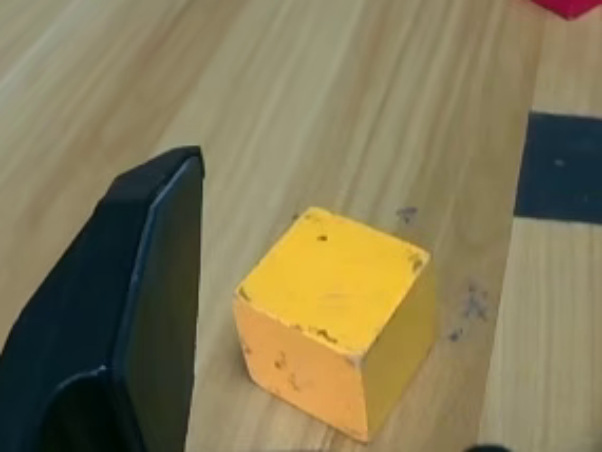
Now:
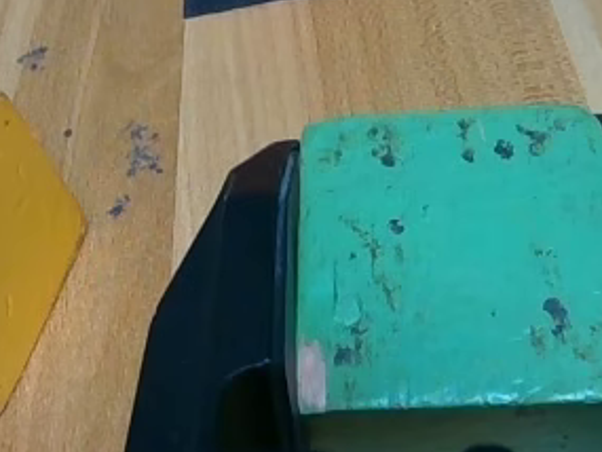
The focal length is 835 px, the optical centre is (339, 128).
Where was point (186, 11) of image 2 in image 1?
[515, 210]
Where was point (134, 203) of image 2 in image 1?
[465, 336]
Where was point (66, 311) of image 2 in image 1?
[415, 392]
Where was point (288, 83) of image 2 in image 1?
[581, 285]
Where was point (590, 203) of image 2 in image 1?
out of view
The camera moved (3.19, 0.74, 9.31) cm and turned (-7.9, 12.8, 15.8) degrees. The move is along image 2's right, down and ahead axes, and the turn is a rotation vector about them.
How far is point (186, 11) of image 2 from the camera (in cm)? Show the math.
Match in image 1: (515, 210)
Lens distortion: small
Without the rotation = (515, 210) rotated by (7.9, -12.8, -15.8) degrees = (327, 71)
Parallax in x = 327 - 186 = 141 px
Pixels from centre = 327 - 339 = -12 px
Depth = (focal length * move right - pixels from centre * move ahead) / parallax = (835 * 3.19 - (-12) * 9.31) / 141 = (2663.65 - (-111.72)) / 141 = 2775.37 / 141 = 19.7 cm
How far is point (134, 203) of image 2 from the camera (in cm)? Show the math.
Match in image 1: (465, 336)
Lens distortion: small
Without the rotation = (465, 336) rotated by (7.9, -12.8, -15.8) degrees = (313, 201)
Parallax in x = 313 - 134 = 179 px
Pixels from centre = 313 - 339 = -26 px
Depth = (focal length * move right - pixels from centre * move ahead) / parallax = (835 * 3.19 - (-26) * 9.31) / 179 = (2663.65 - (-242.06)) / 179 = 2905.71 / 179 = 16.2 cm
